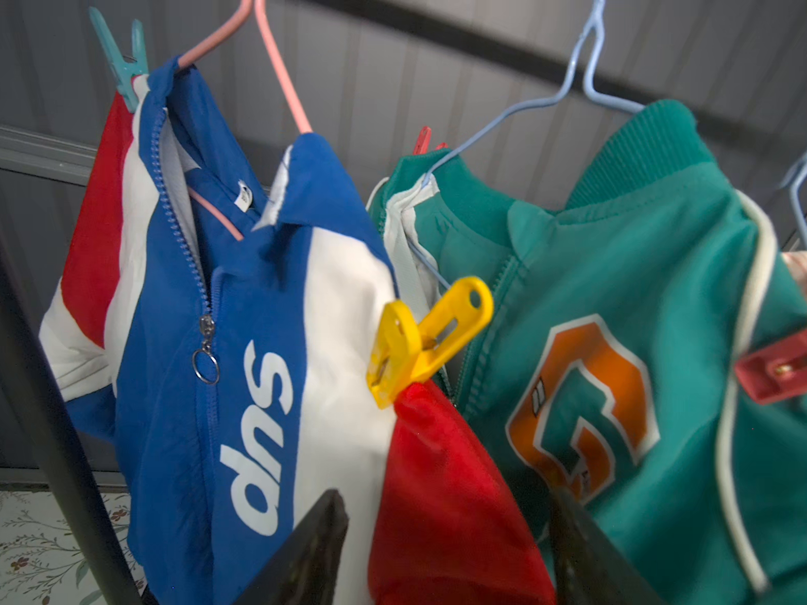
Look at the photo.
You point straight at the teal clothespin seen at x=125, y=67 after moving 208mm left and 118mm up.
You point straight at the yellow plastic clothespin seen at x=413, y=365 after moving 9mm left and 28mm up.
Only counting the approach direction, the yellow plastic clothespin seen at x=413, y=365 is forward of the fingertip plane by 22mm.
In the pointing direction, the distance still to close between the jaws and the teal clothespin seen at x=125, y=67 is 207mm.
